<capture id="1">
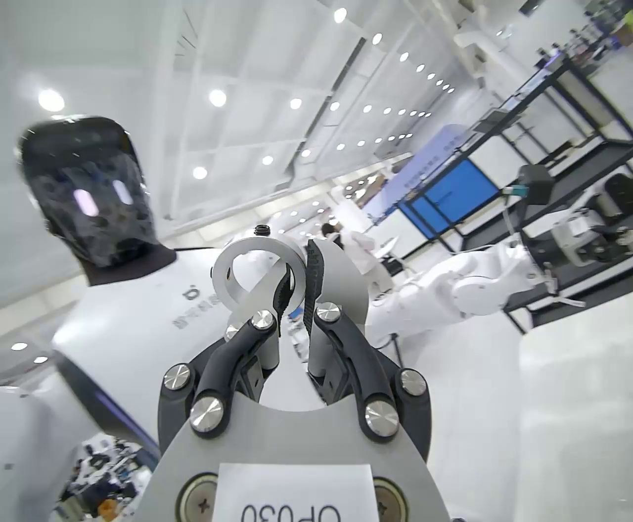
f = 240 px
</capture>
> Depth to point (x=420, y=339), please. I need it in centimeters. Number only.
219.6
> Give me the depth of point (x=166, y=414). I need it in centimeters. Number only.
6.2
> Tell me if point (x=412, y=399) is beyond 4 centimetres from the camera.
yep
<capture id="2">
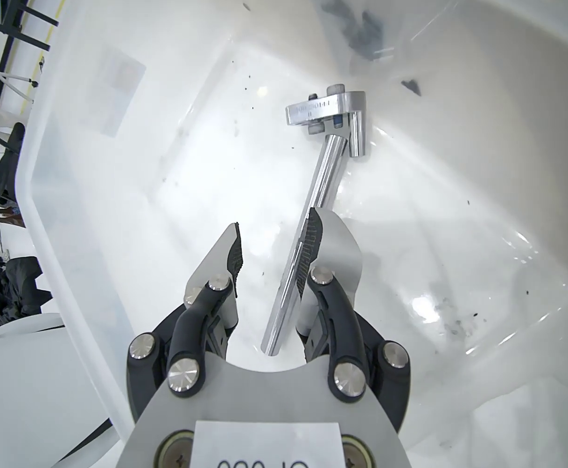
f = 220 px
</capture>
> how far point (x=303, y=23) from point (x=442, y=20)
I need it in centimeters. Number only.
8.6
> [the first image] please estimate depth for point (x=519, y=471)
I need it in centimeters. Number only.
30.9
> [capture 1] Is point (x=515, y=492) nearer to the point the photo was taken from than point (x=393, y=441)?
nope
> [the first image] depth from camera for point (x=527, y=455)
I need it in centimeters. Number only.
31.8
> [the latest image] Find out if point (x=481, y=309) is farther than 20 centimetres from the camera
nope
